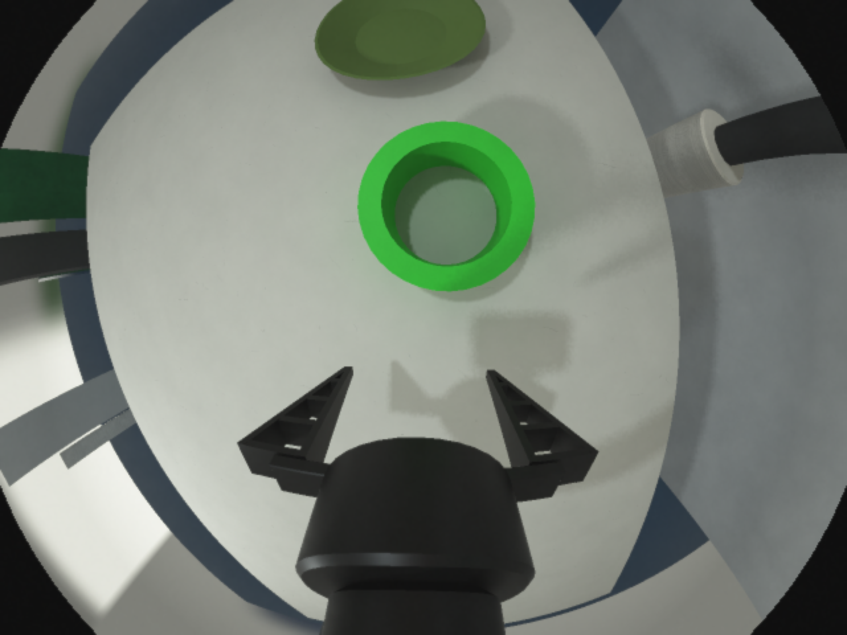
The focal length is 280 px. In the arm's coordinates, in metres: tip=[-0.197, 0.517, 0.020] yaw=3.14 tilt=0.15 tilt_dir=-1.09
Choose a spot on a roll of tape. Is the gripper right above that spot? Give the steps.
Roll of tape: pixel (446, 152)
Spot straight below the gripper: (426, 340)
Gap right in the picture ≈ 0.012 m
Gap up in the picture ≈ 0.135 m
Picture right, in the arm's axes = (cos(yaw), sin(yaw)) = (cos(3.14), sin(3.14)) = (-1.000, 0.002)
Picture up, in the arm's axes = (-sin(yaw), cos(yaw)) = (-0.002, -1.000)
Move = gap right * picture right + gap up * picture up = 0.012 * (-1.000, 0.002) + 0.135 * (-0.002, -1.000) = (-0.012, -0.135) m
New position = tip + move = (-0.197, 0.517) + (-0.012, -0.135) = (-0.209, 0.382) m
Length of the move = sqrt((-0.012)^2 + (-0.135)^2) = 0.136 m
Lined up (within 0.02 m)? 0.136 >= 0.02, so no
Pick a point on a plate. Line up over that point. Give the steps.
Plate: pixel (397, 36)
Spot straight below the gripper: (426, 340)
Gap right in the picture ≈ -0.030 m
Gap up in the picture ≈ 0.271 m
Picture right, in the arm's axes = (cos(yaw), sin(yaw)) = (cos(3.14), sin(3.14)) = (-1.000, 0.002)
Picture up, in the arm's axes = (-sin(yaw), cos(yaw)) = (-0.002, -1.000)
Move = gap right * picture right + gap up * picture up = -0.030 * (-1.000, 0.002) + 0.271 * (-0.002, -1.000) = (0.029, -0.271) m
New position = tip + move = (-0.197, 0.517) + (0.029, -0.271) = (-0.168, 0.246) m
Length of the move = sqrt(0.029^2 + (-0.271)^2) = 0.273 m
Lined up already (within 0.02 m)? 0.273 >= 0.02, so no
